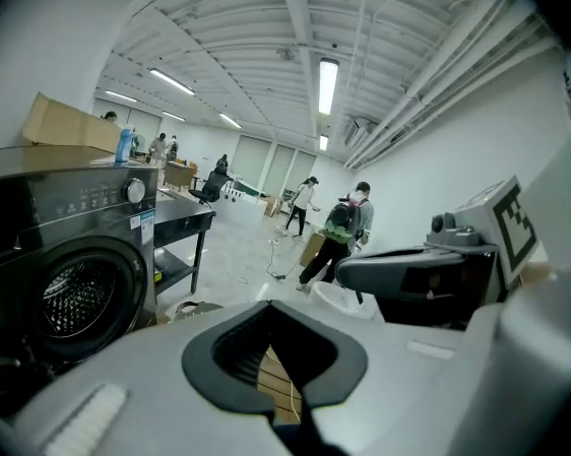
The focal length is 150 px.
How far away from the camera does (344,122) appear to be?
2.687m

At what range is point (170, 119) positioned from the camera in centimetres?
366.3

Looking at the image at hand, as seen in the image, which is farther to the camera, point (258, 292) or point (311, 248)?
point (311, 248)

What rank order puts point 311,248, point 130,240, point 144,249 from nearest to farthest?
point 130,240 → point 144,249 → point 311,248

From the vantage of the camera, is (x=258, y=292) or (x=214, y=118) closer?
(x=258, y=292)

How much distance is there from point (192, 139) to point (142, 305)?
18.274ft

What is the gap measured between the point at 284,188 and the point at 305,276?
11.090 feet

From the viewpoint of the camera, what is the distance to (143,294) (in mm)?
422

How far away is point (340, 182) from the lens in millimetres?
4706

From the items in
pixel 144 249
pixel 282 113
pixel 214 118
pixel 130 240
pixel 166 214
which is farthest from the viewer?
pixel 214 118

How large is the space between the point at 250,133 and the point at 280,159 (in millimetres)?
1300

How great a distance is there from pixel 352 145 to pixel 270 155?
7.848ft

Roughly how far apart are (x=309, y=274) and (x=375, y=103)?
104.63 inches

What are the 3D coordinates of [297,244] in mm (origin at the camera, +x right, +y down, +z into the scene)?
(268, 371, 3479)

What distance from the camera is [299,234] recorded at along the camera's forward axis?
397.4cm

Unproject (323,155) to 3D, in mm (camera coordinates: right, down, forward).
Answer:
(1220, -2256, 4509)

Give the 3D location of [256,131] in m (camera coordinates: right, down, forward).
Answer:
(-0.855, -3.022, 4.235)

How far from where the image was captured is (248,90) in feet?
7.870

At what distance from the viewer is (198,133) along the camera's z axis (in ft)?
13.477

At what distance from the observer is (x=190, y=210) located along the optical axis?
841 mm

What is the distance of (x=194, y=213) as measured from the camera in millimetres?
828

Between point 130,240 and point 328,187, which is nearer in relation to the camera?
point 130,240

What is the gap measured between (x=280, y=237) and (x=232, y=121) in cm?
370.2
